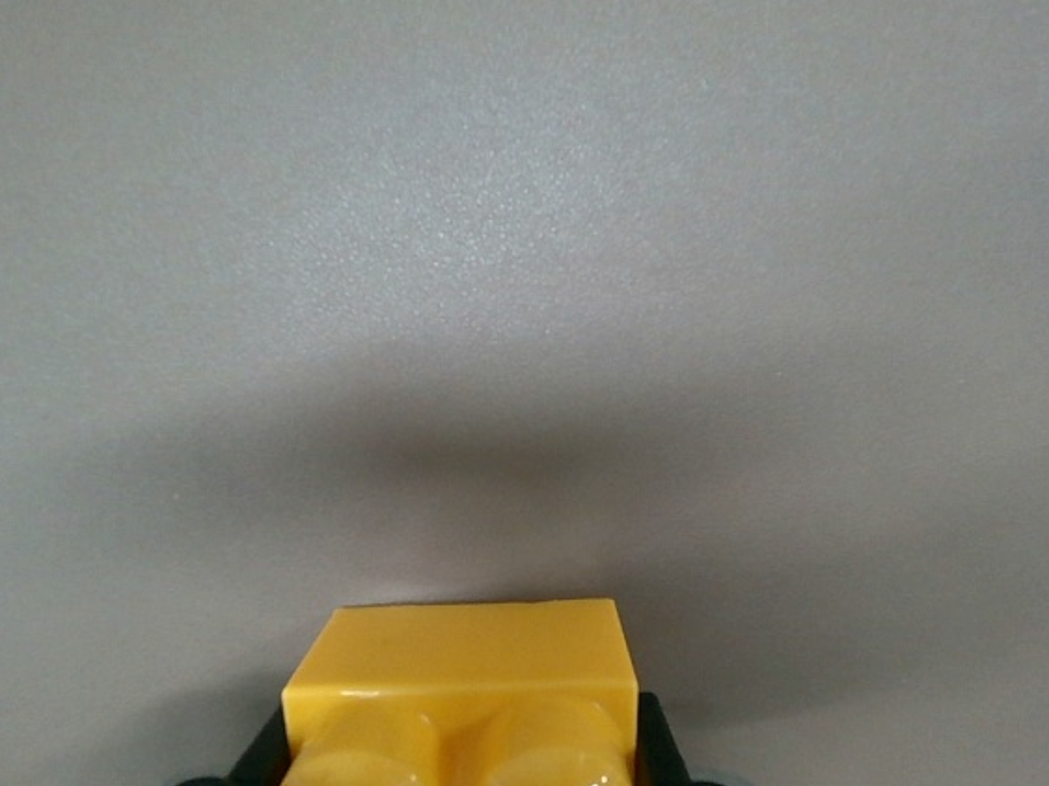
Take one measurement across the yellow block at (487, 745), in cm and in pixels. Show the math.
Actual size ~ 5.9 cm
Edges: (291, 745), (634, 745)
Size in pixels = 634 - 291 = 343 px
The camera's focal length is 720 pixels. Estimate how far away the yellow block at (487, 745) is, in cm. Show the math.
Depth = focal length * actual size / size in pixels = 720 * 5.9 / 343 = 12.4 cm
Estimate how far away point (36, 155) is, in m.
0.142
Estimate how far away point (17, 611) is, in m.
0.155
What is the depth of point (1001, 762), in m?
0.171
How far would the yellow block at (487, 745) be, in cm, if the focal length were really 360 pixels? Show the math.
Depth = focal length * actual size / size in pixels = 360 * 5.9 / 343 = 6.2 cm
